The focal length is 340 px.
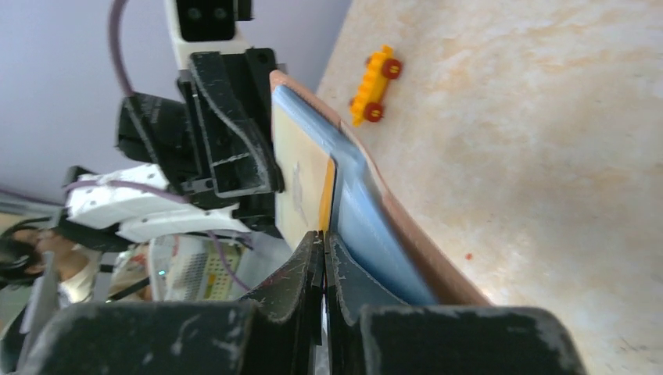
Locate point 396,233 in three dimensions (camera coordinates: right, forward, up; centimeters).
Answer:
(2.0, 10.6, -1.4)

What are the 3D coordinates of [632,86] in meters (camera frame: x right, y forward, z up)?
(0.213, 0.236, 0.073)

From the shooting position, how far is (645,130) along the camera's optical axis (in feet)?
0.738

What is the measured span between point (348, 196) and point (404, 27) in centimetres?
43.8

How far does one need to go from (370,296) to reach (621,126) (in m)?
0.263

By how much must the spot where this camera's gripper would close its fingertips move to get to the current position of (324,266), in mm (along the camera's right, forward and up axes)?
(2, -44, -3)

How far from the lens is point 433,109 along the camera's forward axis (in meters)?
0.401

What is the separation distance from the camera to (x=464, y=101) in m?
0.364

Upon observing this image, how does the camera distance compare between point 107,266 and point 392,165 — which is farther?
point 107,266

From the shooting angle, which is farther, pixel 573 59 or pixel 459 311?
pixel 573 59

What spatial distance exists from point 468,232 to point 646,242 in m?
0.133

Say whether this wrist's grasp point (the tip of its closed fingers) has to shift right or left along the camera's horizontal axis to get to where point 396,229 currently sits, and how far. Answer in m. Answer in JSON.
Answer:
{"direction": "right", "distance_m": 0.024}

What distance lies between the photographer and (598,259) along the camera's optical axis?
0.768 ft

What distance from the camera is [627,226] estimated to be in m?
0.224

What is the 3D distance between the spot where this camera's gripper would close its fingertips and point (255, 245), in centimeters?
70.9

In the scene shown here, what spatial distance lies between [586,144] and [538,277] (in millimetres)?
109

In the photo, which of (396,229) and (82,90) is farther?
(82,90)

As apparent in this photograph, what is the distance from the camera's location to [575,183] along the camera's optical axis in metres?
0.256

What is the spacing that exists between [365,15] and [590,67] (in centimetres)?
41.0

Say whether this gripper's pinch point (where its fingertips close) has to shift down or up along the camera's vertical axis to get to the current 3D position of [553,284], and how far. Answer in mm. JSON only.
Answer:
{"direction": "down", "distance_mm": 52}

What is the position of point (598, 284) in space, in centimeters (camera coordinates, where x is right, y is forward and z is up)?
(18.5, 23.1, -6.6)

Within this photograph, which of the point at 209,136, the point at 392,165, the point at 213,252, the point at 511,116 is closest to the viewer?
the point at 209,136

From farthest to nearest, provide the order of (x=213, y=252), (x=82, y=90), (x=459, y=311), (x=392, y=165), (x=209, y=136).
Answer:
(x=213, y=252) → (x=82, y=90) → (x=392, y=165) → (x=209, y=136) → (x=459, y=311)

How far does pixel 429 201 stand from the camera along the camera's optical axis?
38.0 cm

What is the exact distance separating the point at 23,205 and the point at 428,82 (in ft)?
2.483

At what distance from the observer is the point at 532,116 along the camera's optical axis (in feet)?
0.965

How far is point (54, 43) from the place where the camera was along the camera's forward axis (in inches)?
21.68
